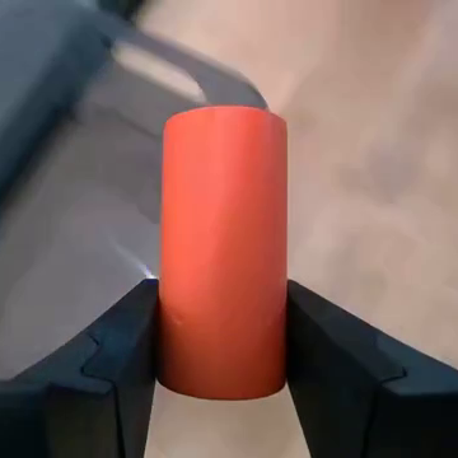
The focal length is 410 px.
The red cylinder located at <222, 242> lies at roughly 8.7 cm from the camera.
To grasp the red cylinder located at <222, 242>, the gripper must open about 2.8 cm.
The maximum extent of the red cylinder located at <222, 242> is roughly 6.1 cm.
